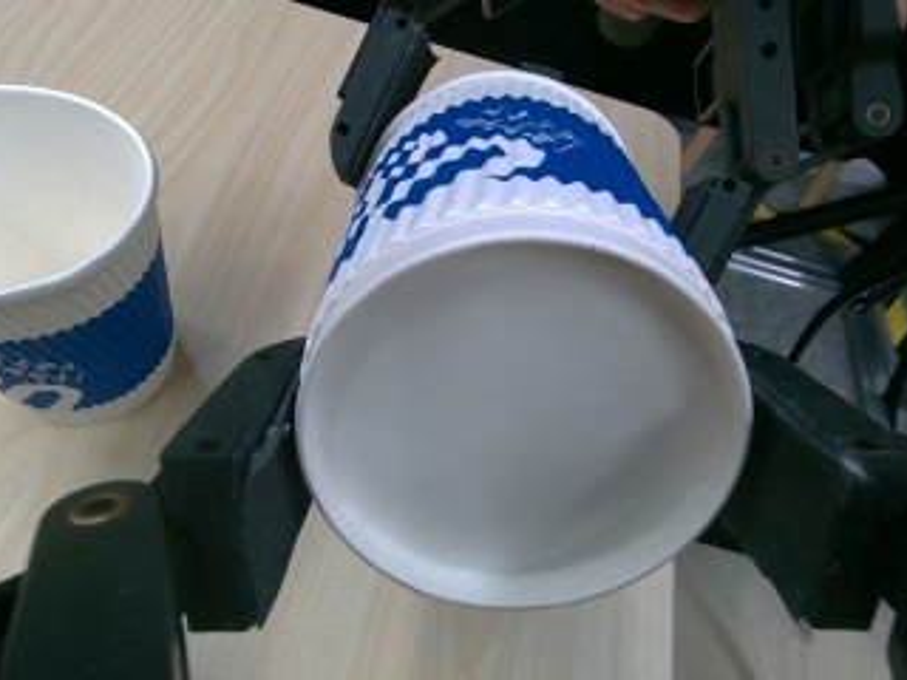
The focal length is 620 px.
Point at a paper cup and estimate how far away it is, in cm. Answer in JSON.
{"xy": [7, 256], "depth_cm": 21.1}
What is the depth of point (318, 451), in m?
0.076
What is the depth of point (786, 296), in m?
1.236
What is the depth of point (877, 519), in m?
0.062
